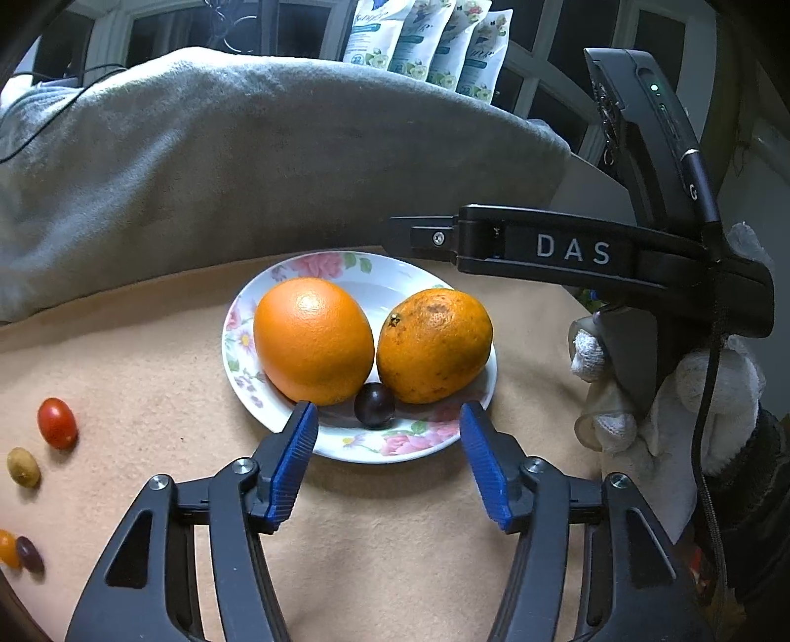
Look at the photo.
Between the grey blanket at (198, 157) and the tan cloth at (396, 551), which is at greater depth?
grey blanket
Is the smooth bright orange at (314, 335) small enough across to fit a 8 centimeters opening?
Yes.
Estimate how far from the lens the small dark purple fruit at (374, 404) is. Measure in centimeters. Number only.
15.9
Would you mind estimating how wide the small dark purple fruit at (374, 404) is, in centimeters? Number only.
2.2
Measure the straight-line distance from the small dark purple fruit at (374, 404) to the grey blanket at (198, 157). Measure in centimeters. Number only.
19.8
